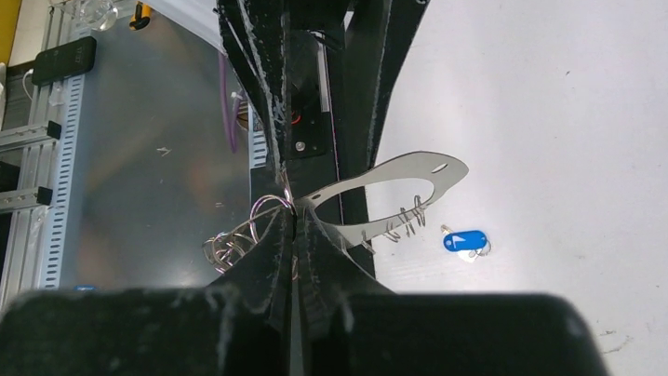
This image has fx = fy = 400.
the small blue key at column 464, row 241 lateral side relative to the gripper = Right
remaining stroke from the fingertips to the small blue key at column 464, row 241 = 15.3cm
